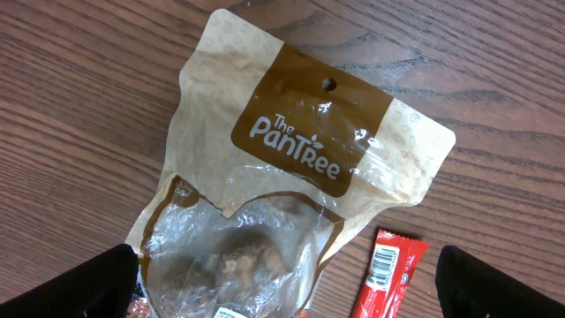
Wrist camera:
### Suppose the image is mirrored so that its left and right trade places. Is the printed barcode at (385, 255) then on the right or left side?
left

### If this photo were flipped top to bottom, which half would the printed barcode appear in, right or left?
right

